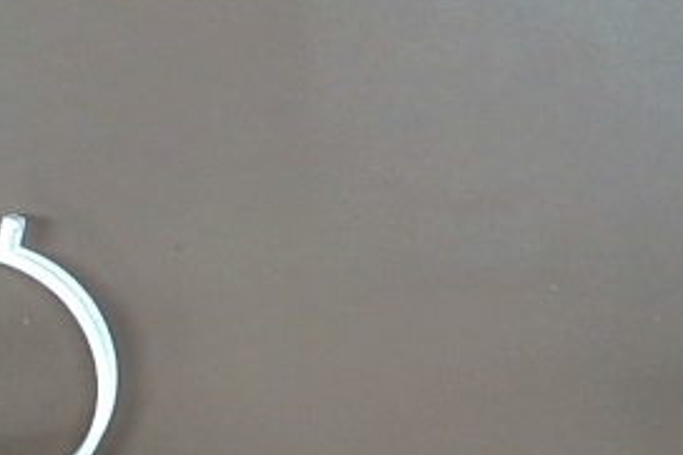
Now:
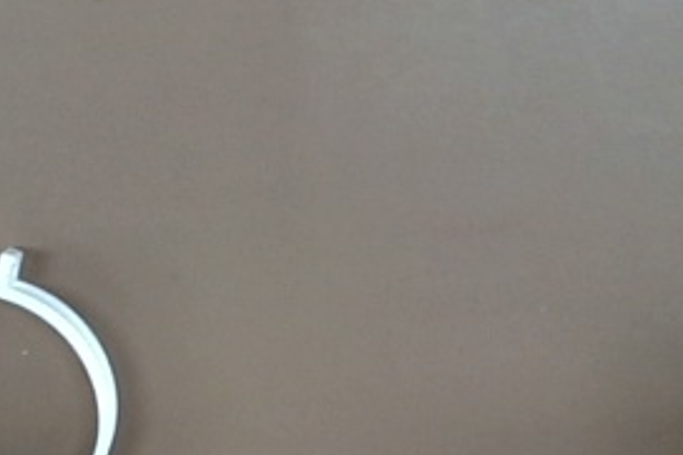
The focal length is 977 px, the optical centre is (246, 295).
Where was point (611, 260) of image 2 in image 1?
[625, 240]
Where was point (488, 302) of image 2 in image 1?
[497, 281]
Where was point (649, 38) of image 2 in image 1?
[665, 12]
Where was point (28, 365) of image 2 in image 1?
[29, 334]
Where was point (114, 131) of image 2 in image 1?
[120, 99]
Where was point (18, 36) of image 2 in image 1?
[27, 2]
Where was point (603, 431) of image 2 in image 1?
[615, 417]
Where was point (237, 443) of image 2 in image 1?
[237, 419]
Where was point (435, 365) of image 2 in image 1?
[442, 345]
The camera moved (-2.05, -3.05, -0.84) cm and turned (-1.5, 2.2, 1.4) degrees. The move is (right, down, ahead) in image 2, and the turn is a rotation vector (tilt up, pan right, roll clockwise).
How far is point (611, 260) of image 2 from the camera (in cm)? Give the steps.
Match in image 1: (625, 240)
Lens distortion: small
Corrected for the turn = (625, 240) rotated by (1.5, -2.2, -1.4) degrees = (581, 207)
Disparity in y = 207 - 260 = -53 px
Pixels from centre = 207 - 295 = -88 px
Depth = (focal length × move down - pixels from centre × move ahead) / disparity = (977 × (-3.05) - (-88) × (-0.84)) / (-53) = (-2979.85 - 73.92) / (-53) = -3053.77 / (-53) = 57.6 cm
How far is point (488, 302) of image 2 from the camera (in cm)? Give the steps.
Match in image 1: (497, 281)
Lens distortion: small
Corrected for the turn = (497, 281) rotated by (1.5, -2.2, -1.4) degrees = (457, 250)
Disparity in y = 250 - 302 = -52 px
Pixels from centre = 250 - 295 = -45 px
Depth = (focal length × move down - pixels from centre × move ahead) / disparity = (977 × (-3.05) - (-45) × (-0.84)) / (-52) = (-2979.85 - 37.8) / (-52) = -3017.65 / (-52) = 58.0 cm
